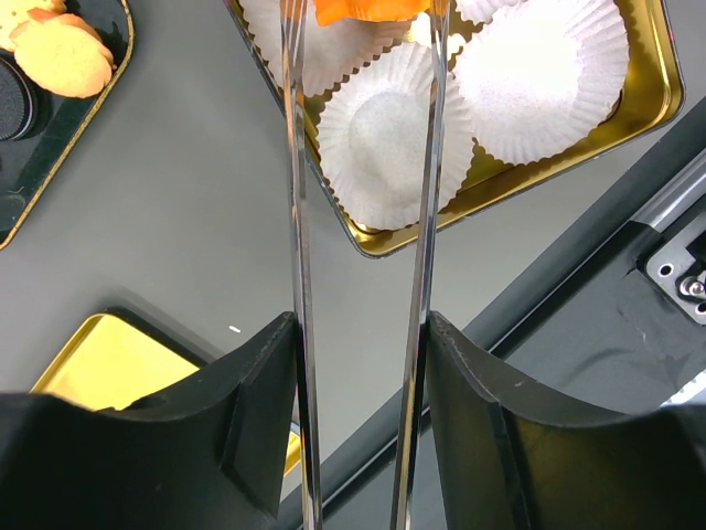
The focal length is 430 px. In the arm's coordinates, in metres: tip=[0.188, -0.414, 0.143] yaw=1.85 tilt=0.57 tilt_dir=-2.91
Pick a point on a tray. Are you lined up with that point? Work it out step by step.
Tray: pixel (653, 93)
Spot straight below the gripper: (357, 236)
Error right in the picture ≈ 0.147 m
Error up in the picture ≈ 0.080 m
Picture right, in the arm's axes = (cos(yaw), sin(yaw)) = (cos(1.85), sin(1.85)) = (-0.276, 0.961)
Picture up, in the arm's axes = (-sin(yaw), cos(yaw)) = (-0.961, -0.276)
Move = error right × picture right + error up × picture up = 0.147 × (-0.276, 0.961) + 0.080 × (-0.961, -0.276) = (-0.117, 0.119) m
New position = tip + move = (0.188, -0.414) + (-0.117, 0.119) = (0.071, -0.295) m
Distance to move = √((-0.117)² + 0.119²) = 0.167 m
Lined up (within 0.02 m)? 0.167 ≥ 0.02, so no
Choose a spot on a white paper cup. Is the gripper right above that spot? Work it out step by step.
White paper cup: pixel (543, 72)
Spot straight below the gripper: (357, 236)
Error right in the picture ≈ 0.098 m
Error up in the picture ≈ 0.091 m
Picture right, in the arm's axes = (cos(yaw), sin(yaw)) = (cos(1.85), sin(1.85)) = (-0.276, 0.961)
Picture up, in the arm's axes = (-sin(yaw), cos(yaw)) = (-0.961, -0.276)
Move = error right × picture right + error up × picture up = 0.098 × (-0.276, 0.961) + 0.091 × (-0.961, -0.276) = (-0.114, 0.069) m
New position = tip + move = (0.188, -0.414) + (-0.114, 0.069) = (0.074, -0.345) m
Distance to move = √((-0.114)² + 0.069²) = 0.133 m
Lined up (within 0.02 m)? 0.133 ≥ 0.02, so no
